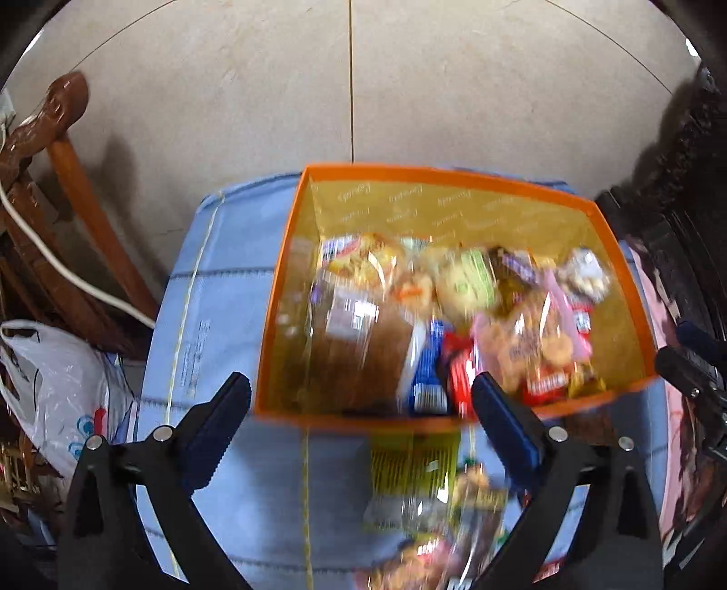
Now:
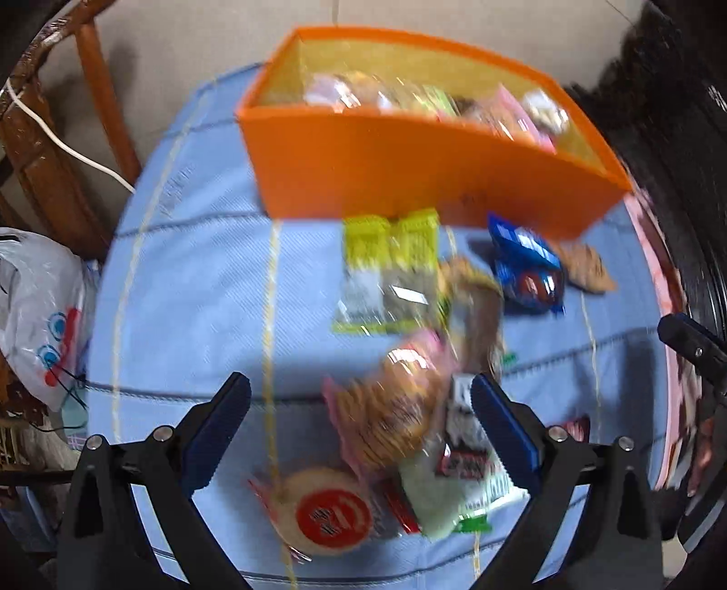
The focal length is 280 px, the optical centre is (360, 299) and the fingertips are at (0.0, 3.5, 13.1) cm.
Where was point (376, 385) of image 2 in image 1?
[393, 573]
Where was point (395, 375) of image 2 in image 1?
[408, 567]
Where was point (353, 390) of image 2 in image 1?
[376, 576]
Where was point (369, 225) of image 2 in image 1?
[396, 439]
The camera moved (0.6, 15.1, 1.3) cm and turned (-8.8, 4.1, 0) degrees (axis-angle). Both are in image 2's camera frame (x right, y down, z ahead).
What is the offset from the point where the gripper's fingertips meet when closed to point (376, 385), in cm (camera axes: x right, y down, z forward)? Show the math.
Same point in image 1: (393, 573)
Lens distortion: too large to triangulate
Depth ~ 16.5 cm
Right of the camera ~ 1.0 cm
Down from the camera ~ 5.3 cm
From the fingertips = (right, down, depth) - fingertips = (1.0, 5.3, 16.5) - (0.0, 3.5, 13.1) = (1.0, 1.8, 3.4) cm
Between the fingers? no
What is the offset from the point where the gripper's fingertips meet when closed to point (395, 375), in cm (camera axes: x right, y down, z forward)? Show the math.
Same point in image 1: (408, 567)
Lens distortion: too large to triangulate
Depth ~ 16.8 cm
Right of the camera ~ 2.2 cm
Down from the camera ~ 4.7 cm
From the fingertips = (right, down, depth) - fingertips = (2.2, 4.7, 16.8) - (0.0, 3.5, 13.1) = (2.2, 1.2, 3.7) cm
Between the fingers? no
